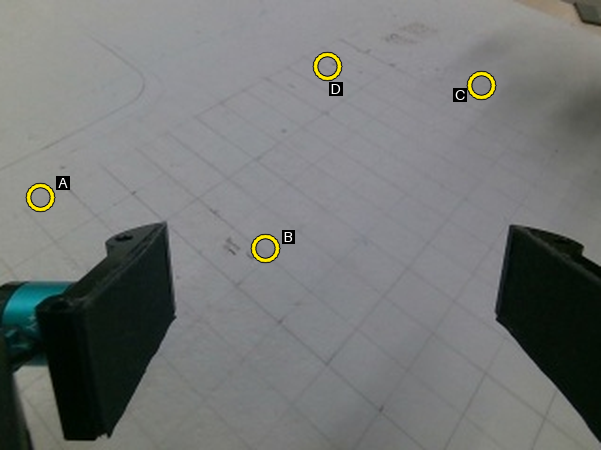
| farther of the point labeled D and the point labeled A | the point labeled D |
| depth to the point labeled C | 0.293 m |
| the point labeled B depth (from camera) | 0.185 m |
